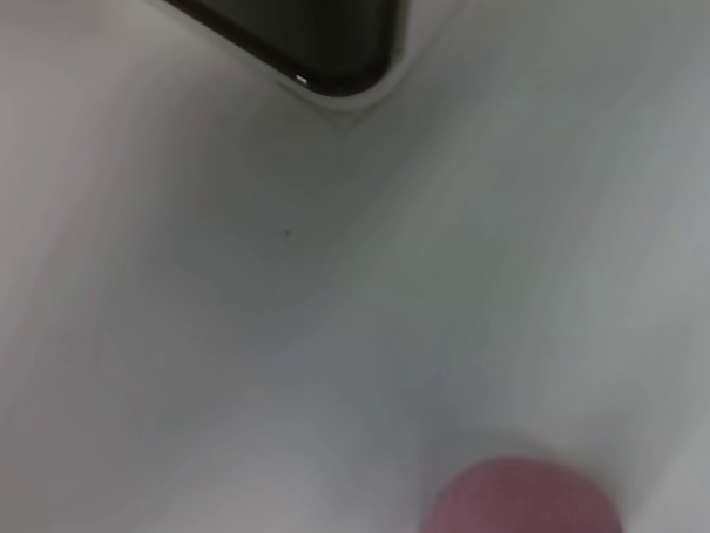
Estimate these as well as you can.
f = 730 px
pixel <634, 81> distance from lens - 0.245 metres
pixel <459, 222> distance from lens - 0.239 metres
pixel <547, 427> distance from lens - 0.240 metres
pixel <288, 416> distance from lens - 0.234 metres
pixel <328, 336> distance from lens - 0.235 metres
